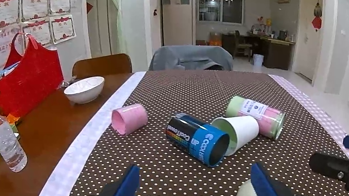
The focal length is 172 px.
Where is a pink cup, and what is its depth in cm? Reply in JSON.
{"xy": [128, 117], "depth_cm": 35.3}
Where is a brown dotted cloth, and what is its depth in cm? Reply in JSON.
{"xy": [181, 184], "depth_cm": 26.8}
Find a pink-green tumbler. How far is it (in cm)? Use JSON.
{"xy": [259, 115], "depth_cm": 35.3}
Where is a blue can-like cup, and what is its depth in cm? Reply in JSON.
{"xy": [198, 140], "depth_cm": 28.3}
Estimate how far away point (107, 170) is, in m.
0.284
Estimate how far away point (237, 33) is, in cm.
400.1
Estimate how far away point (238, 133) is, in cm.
29.2
